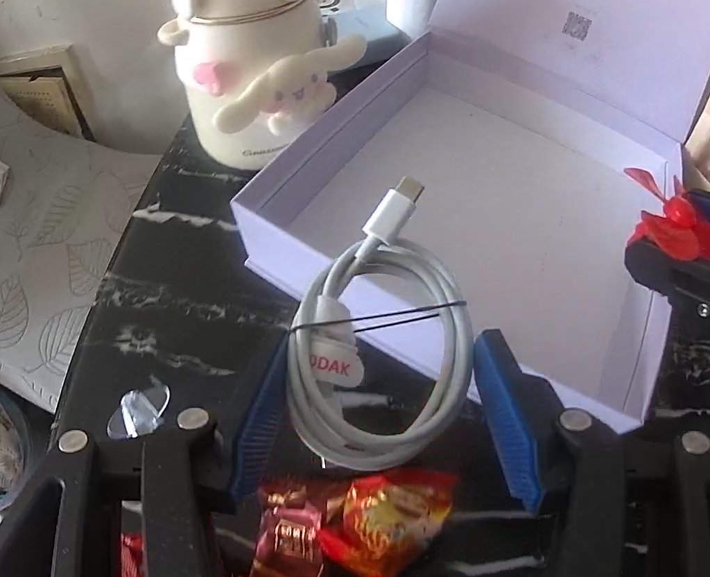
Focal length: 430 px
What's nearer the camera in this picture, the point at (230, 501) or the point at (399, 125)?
the point at (230, 501)
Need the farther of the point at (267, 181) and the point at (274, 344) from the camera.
the point at (267, 181)
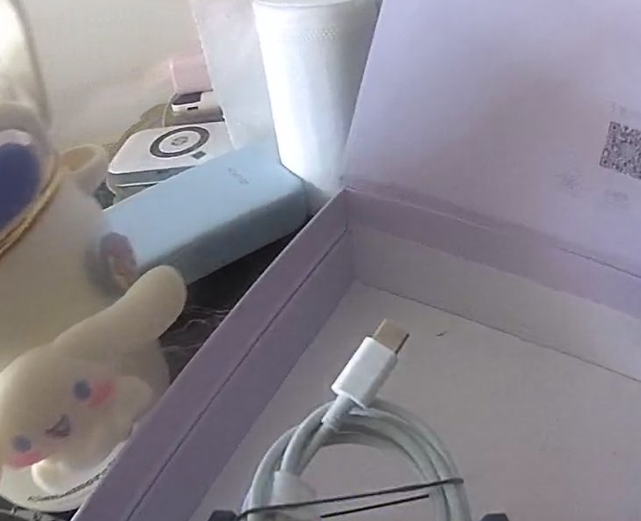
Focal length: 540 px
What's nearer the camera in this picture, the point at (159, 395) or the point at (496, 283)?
the point at (159, 395)
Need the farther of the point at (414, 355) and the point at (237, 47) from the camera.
the point at (237, 47)
